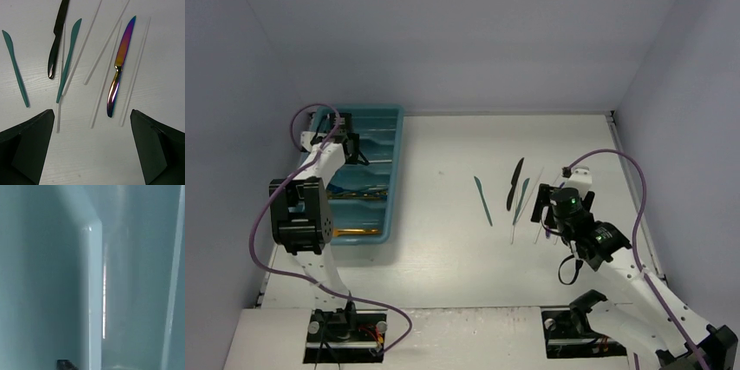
Checking point 63,275 against point 126,369, the one with less depth is point 63,275.
The distance from the camera to point 32,288 is 19.9 cm.
From where the picture was taken, the teal plastic cutlery tray located at 83,252 is about 17.2 cm away.
The estimated depth of point 66,287 from the camera is 18.5 cm.
